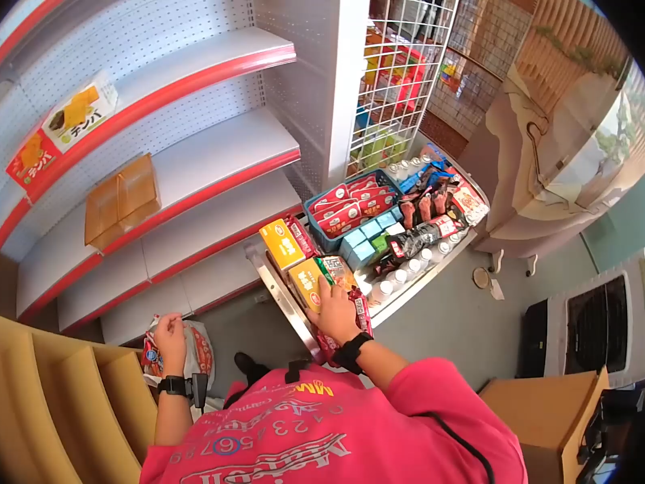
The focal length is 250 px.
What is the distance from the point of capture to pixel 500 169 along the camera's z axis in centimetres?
128.9

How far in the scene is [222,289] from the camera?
3.817ft

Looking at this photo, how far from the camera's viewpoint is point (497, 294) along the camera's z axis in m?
1.369

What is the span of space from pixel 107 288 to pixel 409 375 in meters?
1.144

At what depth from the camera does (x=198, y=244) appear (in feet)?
3.272

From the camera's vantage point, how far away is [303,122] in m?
0.825

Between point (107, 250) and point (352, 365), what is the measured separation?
2.414 ft

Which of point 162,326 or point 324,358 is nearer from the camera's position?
point 162,326

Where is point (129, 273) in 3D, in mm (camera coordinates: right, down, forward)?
(-790, 124, 784)

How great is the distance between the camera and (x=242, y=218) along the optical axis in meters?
1.058

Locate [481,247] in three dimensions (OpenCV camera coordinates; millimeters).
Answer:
(1042, 32, 1375)

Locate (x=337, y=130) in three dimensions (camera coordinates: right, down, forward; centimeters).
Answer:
(4.0, -28.0, 58.1)

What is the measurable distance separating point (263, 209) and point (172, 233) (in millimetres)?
414

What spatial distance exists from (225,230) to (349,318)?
784mm

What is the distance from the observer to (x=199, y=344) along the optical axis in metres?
1.062

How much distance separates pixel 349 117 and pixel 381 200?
0.274 meters

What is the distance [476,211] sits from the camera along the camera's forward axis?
693 millimetres

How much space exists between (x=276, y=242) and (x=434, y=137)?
1.824 m

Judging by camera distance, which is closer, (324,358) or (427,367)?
(427,367)

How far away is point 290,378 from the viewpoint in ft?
1.259
